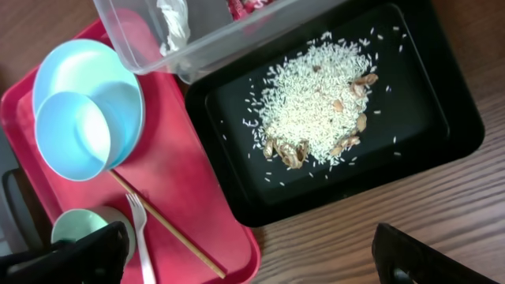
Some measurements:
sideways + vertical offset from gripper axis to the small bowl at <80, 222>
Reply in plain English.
Go 0.253 metres to the left and 0.194 metres down.
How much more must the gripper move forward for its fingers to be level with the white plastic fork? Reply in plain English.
Something like 0.223 metres.
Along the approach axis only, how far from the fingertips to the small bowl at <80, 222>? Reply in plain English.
0.218 metres more.
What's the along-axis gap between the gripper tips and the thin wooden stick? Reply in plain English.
Looks like 0.210 metres.
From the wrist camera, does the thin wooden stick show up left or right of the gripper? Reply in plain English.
Left, as far as I can tell.
